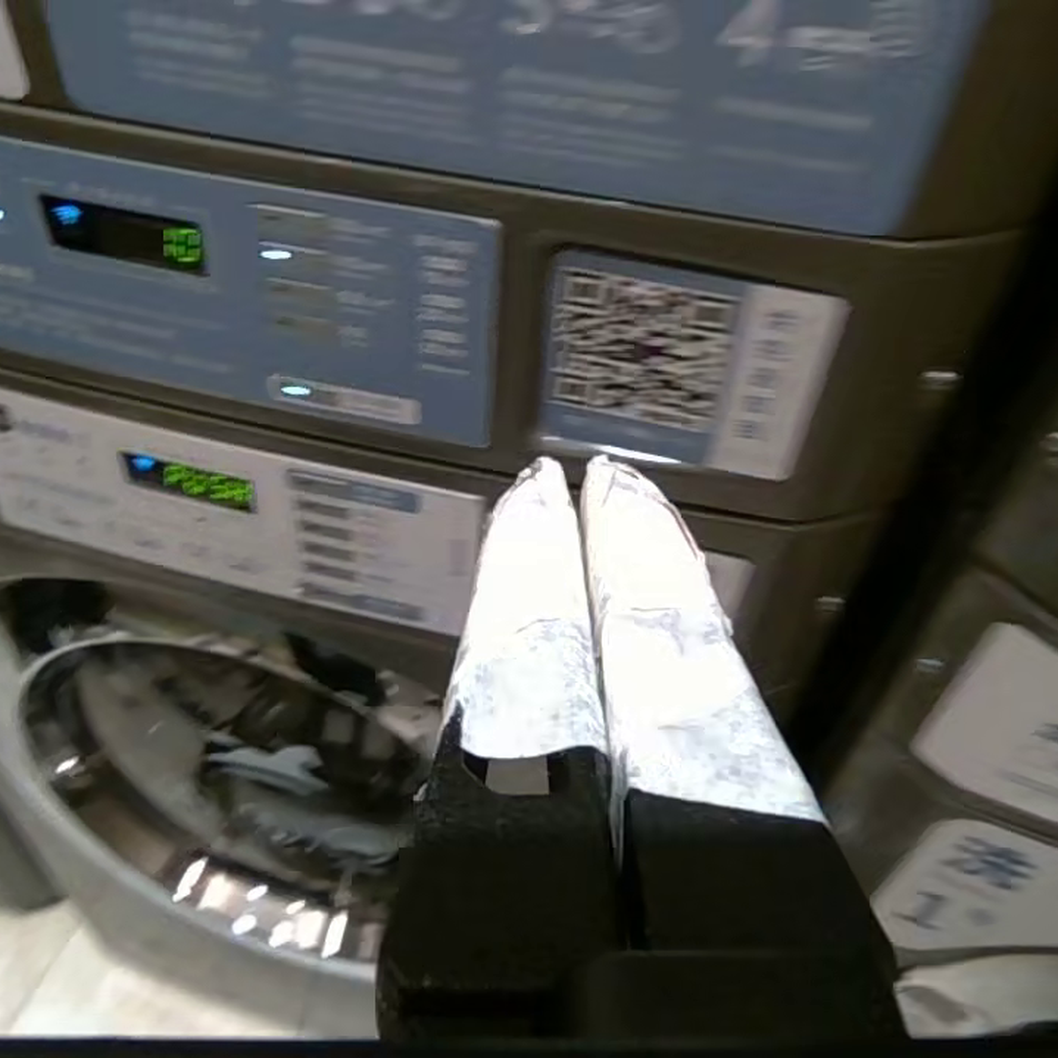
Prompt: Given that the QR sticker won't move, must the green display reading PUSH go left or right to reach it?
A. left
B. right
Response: B. right

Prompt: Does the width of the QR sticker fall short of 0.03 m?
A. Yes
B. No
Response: B. No

